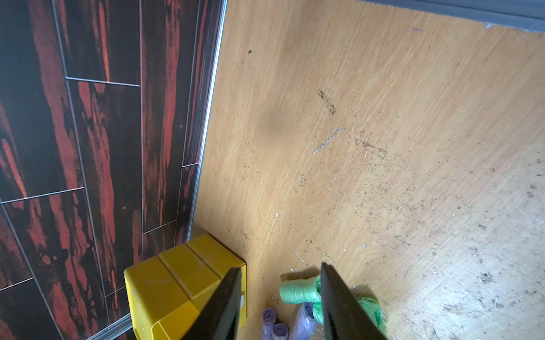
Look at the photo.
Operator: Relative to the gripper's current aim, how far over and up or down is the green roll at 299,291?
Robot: right by 1.7 inches / down by 10.3 inches
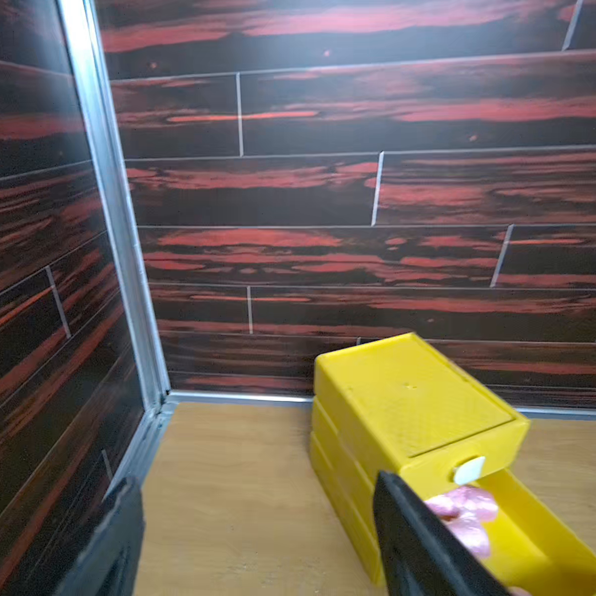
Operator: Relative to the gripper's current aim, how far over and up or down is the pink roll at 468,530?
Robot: right by 9.9 inches / down by 12.4 inches
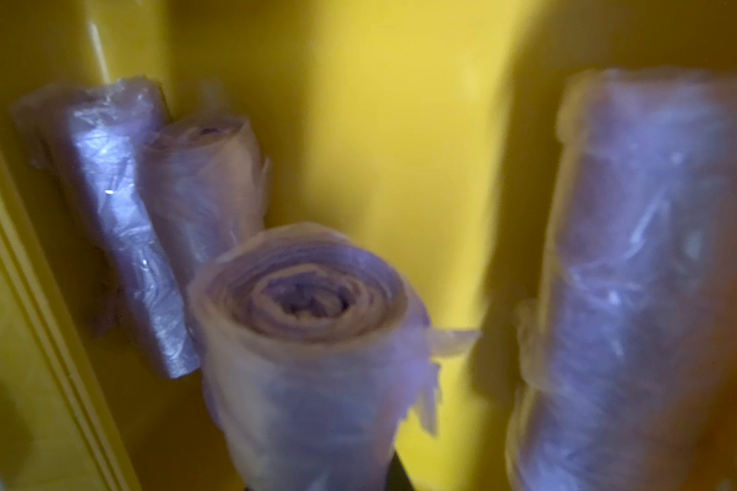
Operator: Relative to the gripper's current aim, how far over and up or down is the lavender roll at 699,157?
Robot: right by 2.4 inches / up by 2.8 inches
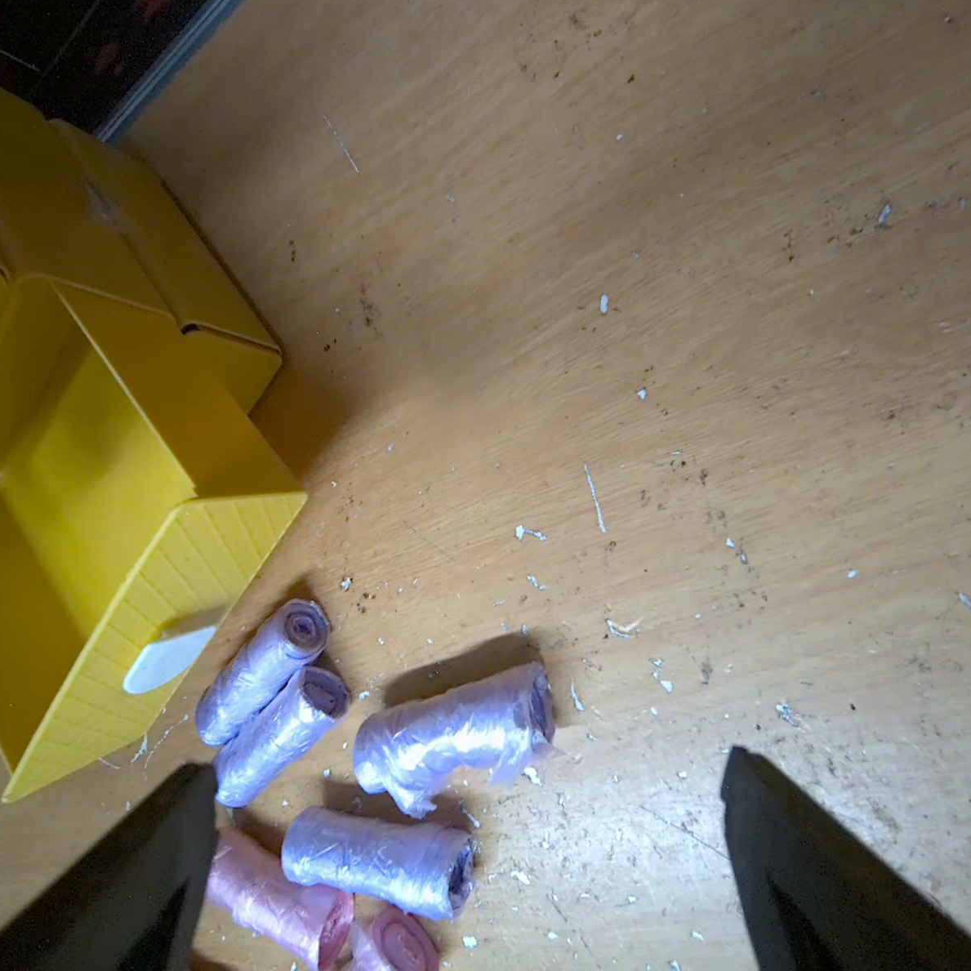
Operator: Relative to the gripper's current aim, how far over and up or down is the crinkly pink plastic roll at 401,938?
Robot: left by 1.3 inches / down by 9.8 inches
